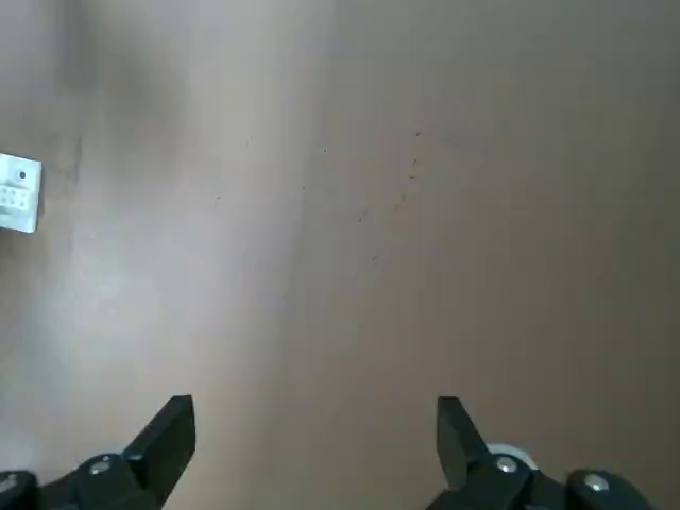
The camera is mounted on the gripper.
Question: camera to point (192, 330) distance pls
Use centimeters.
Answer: 58.0

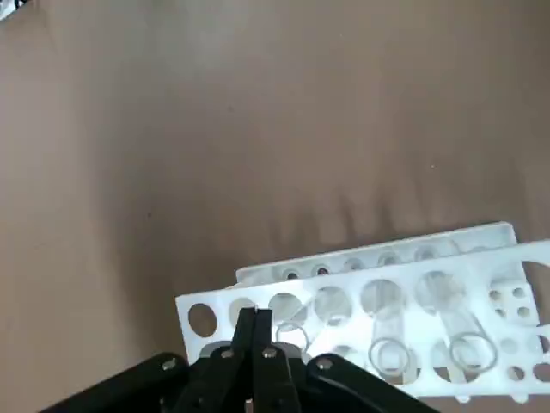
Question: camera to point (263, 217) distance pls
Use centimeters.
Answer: 30.1

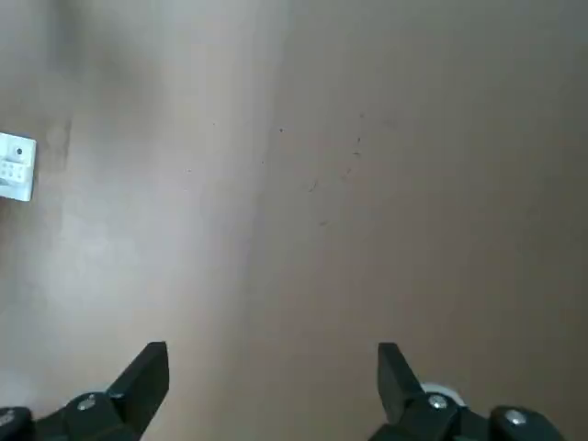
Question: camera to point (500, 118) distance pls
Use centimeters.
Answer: 52.1

